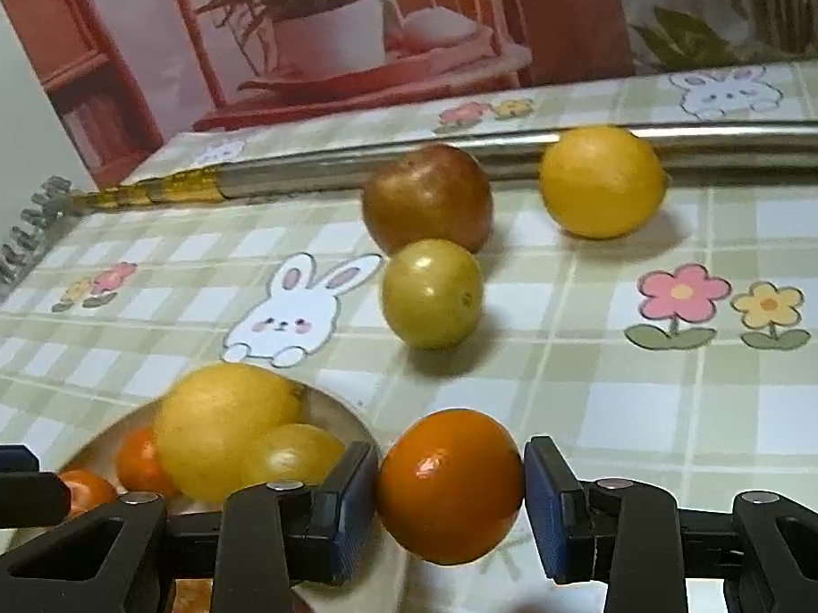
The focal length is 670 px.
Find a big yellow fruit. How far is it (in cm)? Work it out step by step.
Pixel: (602, 180)
Edge pixels: (539, 182), (666, 182)
Size in the image = 666 - 539 = 127 px
Actual size ≈ 6.1 cm
Distance from the camera = focal length · actual size / size in the image = 670 · 6.1 / 127 = 32.2 cm
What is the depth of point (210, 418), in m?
0.233
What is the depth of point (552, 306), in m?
0.305
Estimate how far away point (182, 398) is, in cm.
24.0
